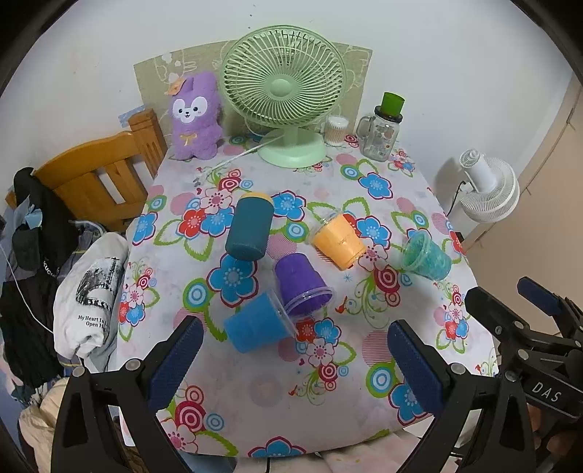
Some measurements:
Operator: Would the light blue cup at pixel (x=255, y=328) be farther from the viewpoint than the dark teal cup at pixel (x=250, y=227)? (Y/N)
Robot: N
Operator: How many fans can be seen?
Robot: There are two fans.
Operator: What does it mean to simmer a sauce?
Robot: Cook it gently just below boiling.
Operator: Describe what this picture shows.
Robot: A robot's black gripper jaws reach over a table with a floral cloth, where several colourful cups lie near a plush toy, a glass jar and a fan.
Operator: Estimate the distance that separates the purple plush toy at pixel (x=197, y=116) and the green desk fan at pixel (x=284, y=91). Answer in a sentence.
Robot: In the real scene, the purple plush toy at pixel (x=197, y=116) and the green desk fan at pixel (x=284, y=91) are separated by 24.4 cm, point to point.
Operator: What's the range from the camera to the flowered tablecloth at pixel (x=255, y=393)? Answer in a sentence.
Robot: The flowered tablecloth at pixel (x=255, y=393) appears at a camera distance of 26.6 cm.
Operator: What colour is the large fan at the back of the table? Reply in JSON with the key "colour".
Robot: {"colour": "light green"}
